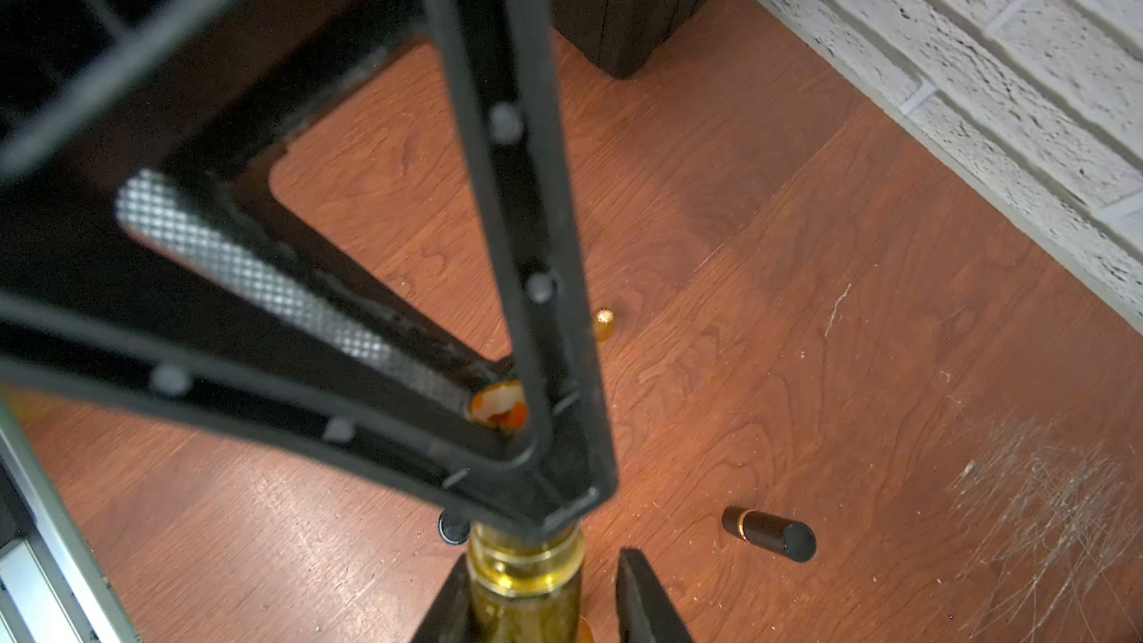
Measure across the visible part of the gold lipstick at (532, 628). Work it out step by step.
Physical size ≈ 1.8 cm
Edge pixels: (476, 626), (579, 631)
Size in the image = √((579 − 476)² + (631 − 626)²) = 103 px
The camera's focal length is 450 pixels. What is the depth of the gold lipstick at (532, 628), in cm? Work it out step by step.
Depth = focal length × physical size / size in the image = 450 × 1.8 / 103 = 7.9 cm
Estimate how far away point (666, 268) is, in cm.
37.5
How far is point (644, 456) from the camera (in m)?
0.34
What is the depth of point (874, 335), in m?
0.37
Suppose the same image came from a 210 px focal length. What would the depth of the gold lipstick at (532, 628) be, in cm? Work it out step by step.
Depth = focal length × physical size / size in the image = 210 × 1.8 / 103 = 3.7 cm
